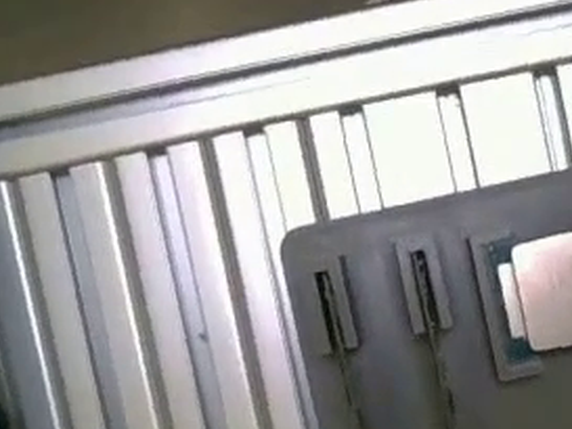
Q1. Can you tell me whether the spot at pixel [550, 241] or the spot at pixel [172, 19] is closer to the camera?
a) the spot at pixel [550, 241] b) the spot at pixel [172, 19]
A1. a

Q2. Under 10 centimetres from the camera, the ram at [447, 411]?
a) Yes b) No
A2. b

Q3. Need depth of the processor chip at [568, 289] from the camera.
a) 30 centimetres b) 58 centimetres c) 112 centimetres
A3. a

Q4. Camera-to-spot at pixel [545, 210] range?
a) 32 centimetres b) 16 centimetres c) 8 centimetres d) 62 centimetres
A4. a

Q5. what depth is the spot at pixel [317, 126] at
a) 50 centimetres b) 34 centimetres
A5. b

